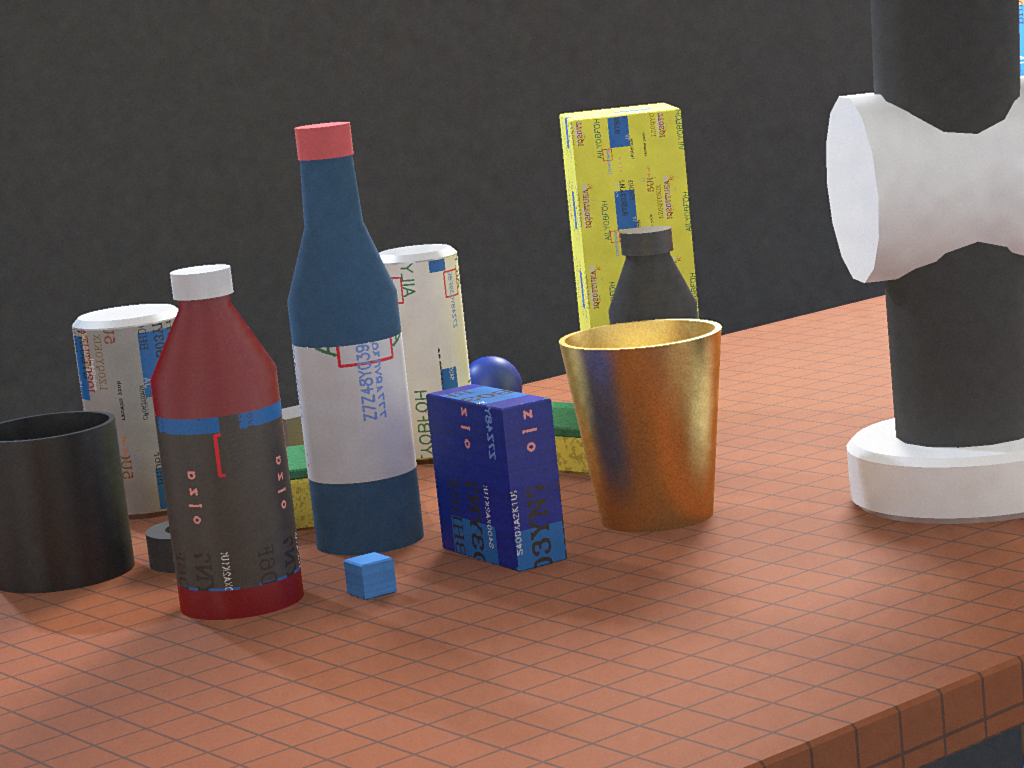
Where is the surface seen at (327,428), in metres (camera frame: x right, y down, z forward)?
(-0.099, 0.024, 1.260)

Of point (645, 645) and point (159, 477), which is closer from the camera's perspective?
point (645, 645)

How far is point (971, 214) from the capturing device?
1.19 metres

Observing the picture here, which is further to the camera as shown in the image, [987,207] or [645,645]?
[987,207]

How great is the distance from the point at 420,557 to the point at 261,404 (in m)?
0.14

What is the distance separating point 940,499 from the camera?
1.20 m

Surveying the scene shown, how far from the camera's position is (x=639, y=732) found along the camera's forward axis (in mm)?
938

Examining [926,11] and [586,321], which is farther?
[586,321]

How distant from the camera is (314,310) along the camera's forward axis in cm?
124.8

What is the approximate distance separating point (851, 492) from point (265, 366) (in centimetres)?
32.8

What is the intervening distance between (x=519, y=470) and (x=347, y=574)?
0.10 meters

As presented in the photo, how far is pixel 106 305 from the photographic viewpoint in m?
1.86

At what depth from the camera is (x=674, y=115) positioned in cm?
146.0

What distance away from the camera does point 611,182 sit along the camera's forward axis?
146.4cm

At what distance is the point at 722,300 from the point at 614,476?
1.05 metres

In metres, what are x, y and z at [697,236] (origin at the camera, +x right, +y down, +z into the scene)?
(0.179, -0.142, 2.255)

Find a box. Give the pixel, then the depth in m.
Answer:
(497, 476), 1.200 m

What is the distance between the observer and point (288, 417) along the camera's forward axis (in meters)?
1.50
